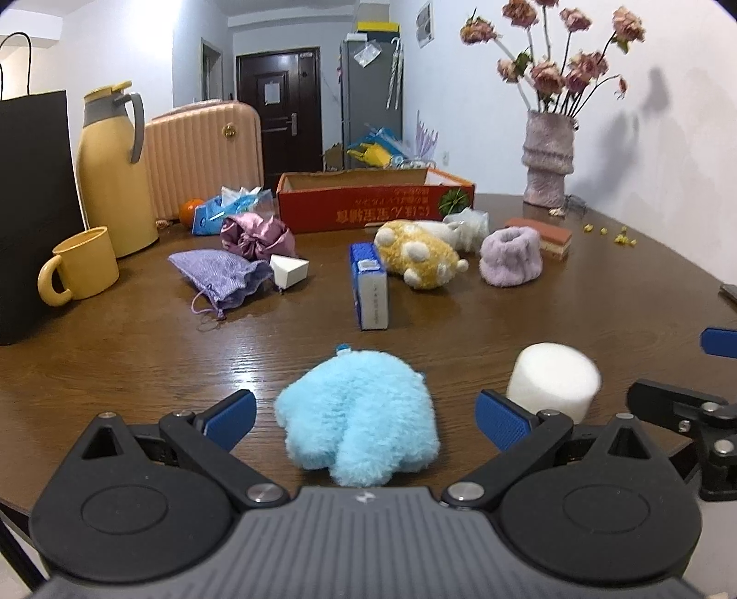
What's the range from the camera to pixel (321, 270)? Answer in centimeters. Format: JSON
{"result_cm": 40.9}
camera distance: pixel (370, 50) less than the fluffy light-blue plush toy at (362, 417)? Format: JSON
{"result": false}
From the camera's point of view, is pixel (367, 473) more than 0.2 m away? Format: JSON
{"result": false}
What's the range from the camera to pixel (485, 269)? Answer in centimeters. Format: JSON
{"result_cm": 37.4}
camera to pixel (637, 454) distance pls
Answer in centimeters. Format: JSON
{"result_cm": 6.6}
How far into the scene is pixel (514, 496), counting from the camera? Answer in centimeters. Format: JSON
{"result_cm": 5.6}
